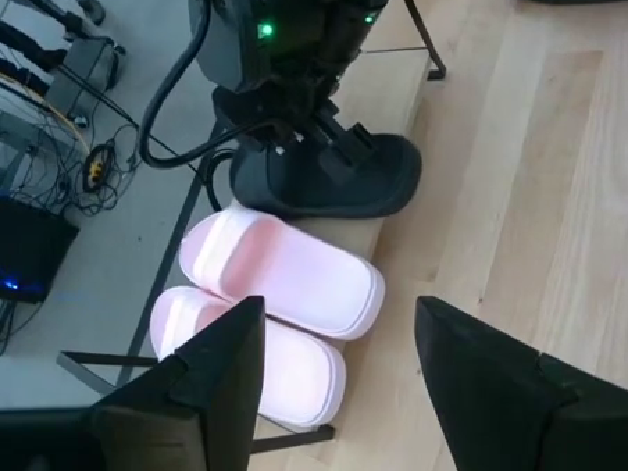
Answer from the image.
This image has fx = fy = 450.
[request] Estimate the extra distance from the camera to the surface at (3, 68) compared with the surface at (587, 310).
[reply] 2.08 m
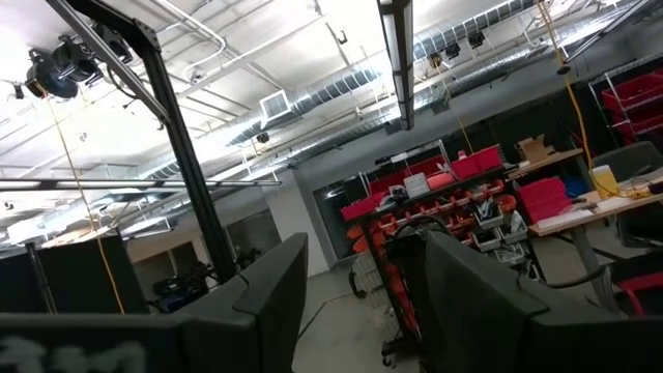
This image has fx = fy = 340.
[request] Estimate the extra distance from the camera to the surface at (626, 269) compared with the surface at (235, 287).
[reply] 2.10 m
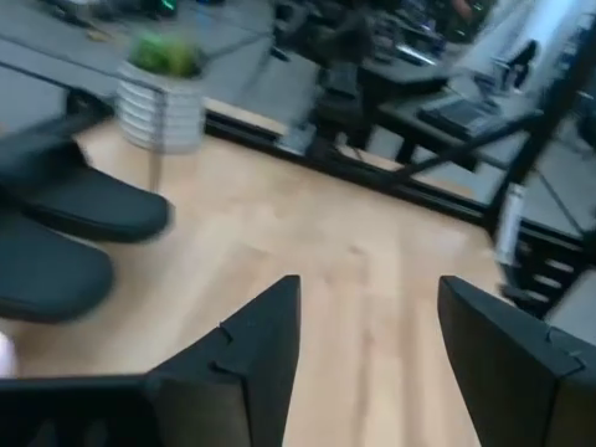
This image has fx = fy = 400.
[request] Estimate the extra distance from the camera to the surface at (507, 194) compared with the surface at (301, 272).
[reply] 0.18 m
